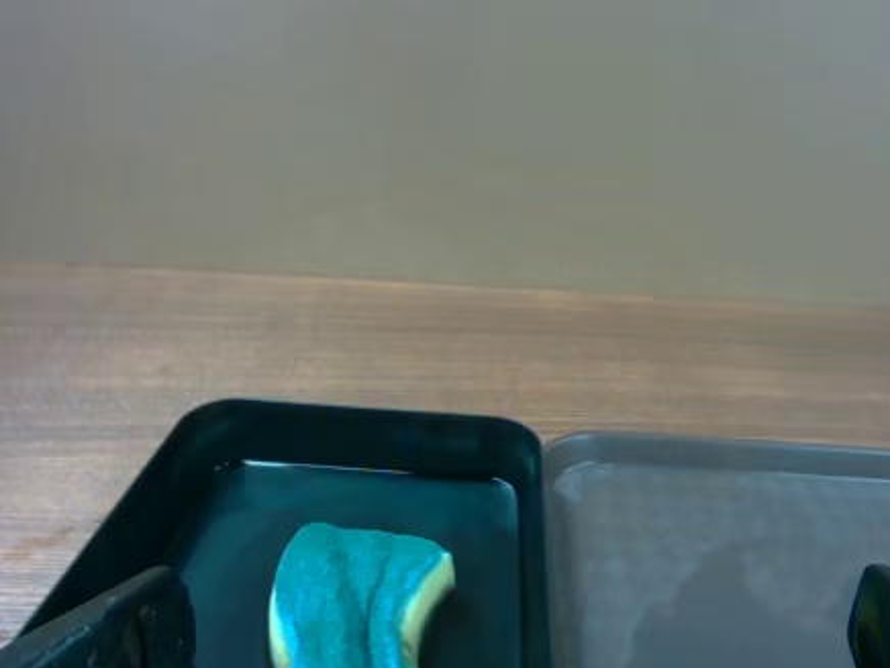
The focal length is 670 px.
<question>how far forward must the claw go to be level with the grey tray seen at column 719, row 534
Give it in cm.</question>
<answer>20.9</answer>
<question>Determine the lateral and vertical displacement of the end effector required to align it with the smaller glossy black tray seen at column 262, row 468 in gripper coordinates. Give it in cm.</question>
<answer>14.3 left, 13.5 down</answer>
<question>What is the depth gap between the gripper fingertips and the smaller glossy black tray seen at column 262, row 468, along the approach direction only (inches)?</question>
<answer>9.0</answer>
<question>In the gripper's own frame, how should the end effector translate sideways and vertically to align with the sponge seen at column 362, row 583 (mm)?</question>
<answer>65 left, 121 down</answer>
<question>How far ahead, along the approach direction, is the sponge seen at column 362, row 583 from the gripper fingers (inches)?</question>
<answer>5.1</answer>
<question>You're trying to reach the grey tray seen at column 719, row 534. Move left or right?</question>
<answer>right</answer>
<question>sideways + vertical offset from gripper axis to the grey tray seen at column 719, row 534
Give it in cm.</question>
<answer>10.5 right, 16.3 down</answer>
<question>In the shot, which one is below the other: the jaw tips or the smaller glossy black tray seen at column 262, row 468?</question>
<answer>the jaw tips</answer>
